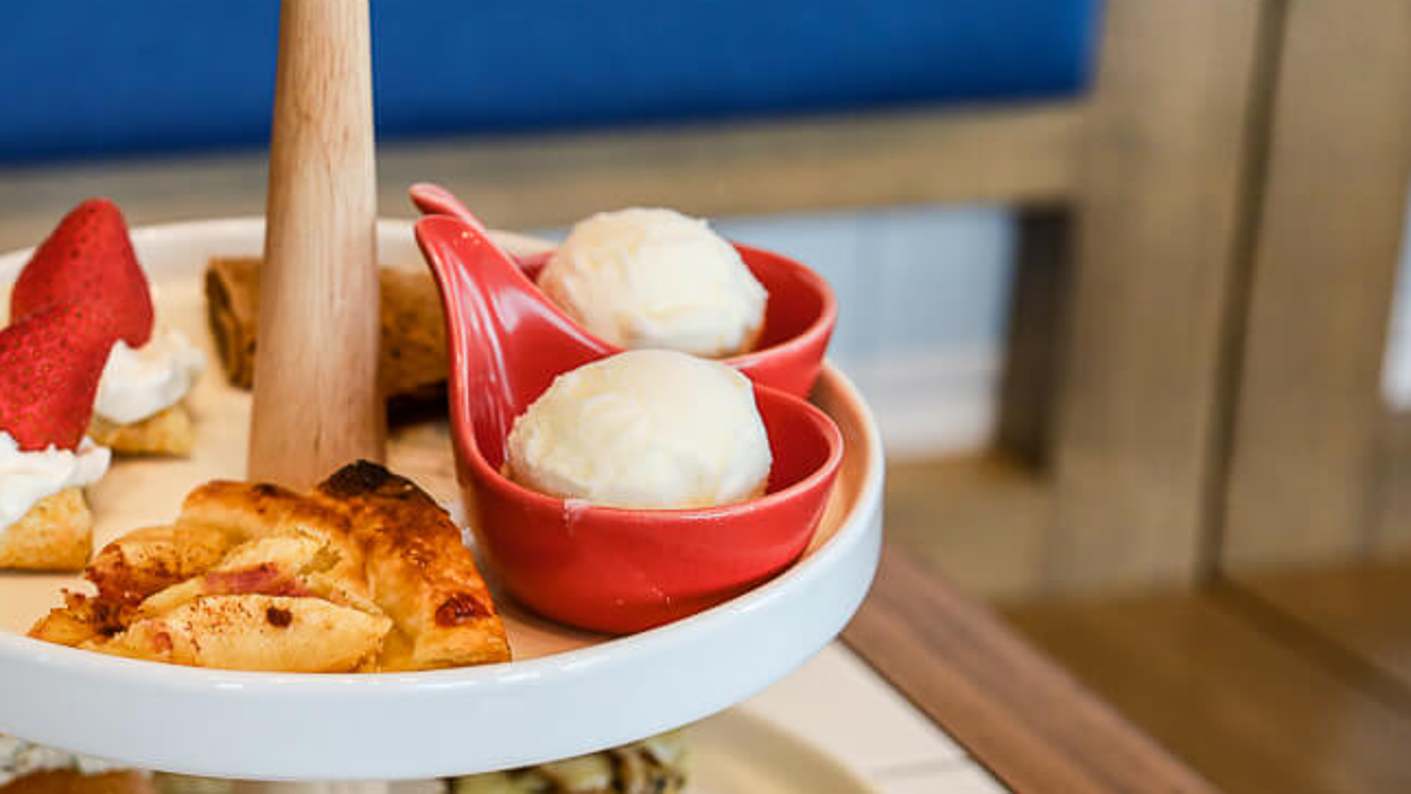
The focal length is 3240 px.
Edge to edge, the red ceramic bowl at pixel [593, 534] spans 0.058 meters.
Lengthwise, the apple tart slice at pixel [289, 585] comes in at around 0.081 meters.
From the lens, the red ceramic bowl at pixel [593, 534] is about 0.574 meters away.
